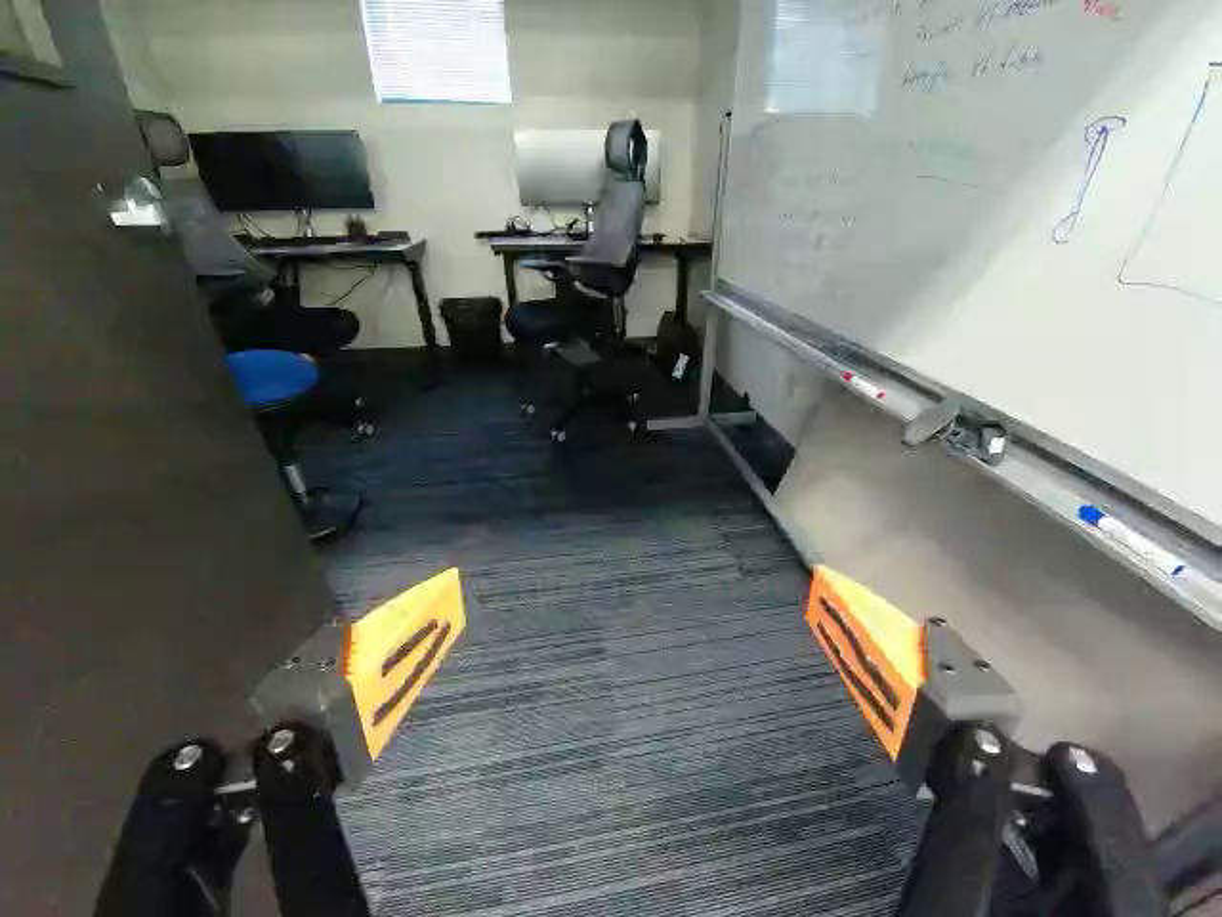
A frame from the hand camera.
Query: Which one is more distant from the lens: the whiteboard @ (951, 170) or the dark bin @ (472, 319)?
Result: dark bin
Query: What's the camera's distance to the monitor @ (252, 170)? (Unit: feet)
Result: 8
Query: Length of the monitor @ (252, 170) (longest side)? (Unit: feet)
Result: 3
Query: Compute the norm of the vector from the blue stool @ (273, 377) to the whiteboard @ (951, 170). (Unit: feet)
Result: 5
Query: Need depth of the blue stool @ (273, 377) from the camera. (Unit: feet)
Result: 4
